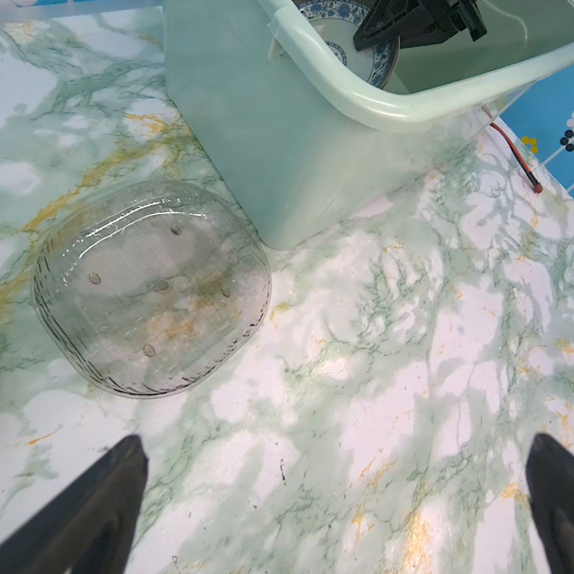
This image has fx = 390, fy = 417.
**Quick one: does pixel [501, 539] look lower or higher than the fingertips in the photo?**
lower

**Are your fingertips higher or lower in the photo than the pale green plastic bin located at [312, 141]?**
lower

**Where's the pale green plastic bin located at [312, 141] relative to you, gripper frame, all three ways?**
left: 0.9cm; up: 3.1cm; forward: 16.4cm

